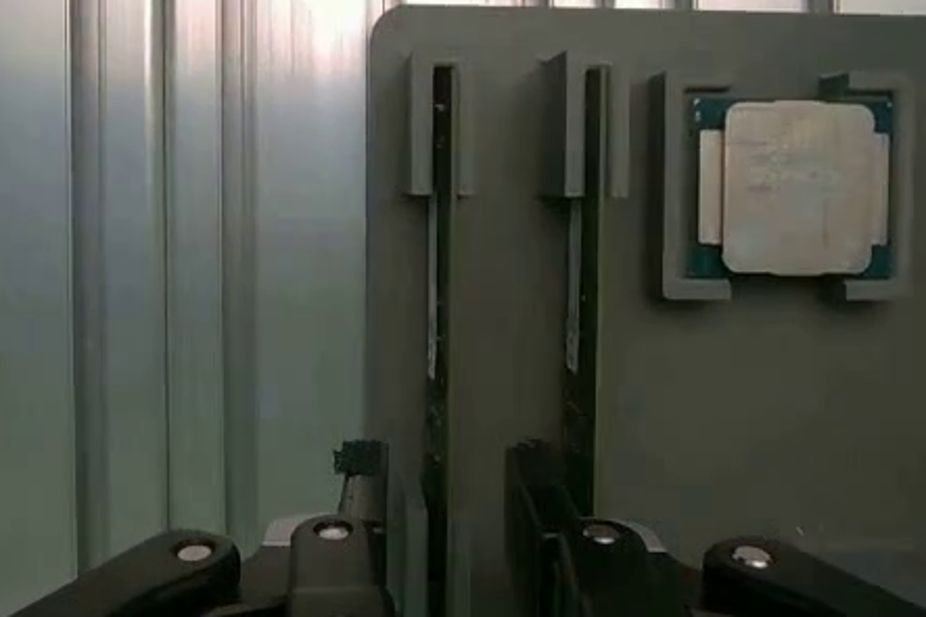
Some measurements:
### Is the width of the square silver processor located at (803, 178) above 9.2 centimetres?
no

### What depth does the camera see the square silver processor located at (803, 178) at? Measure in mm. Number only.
204

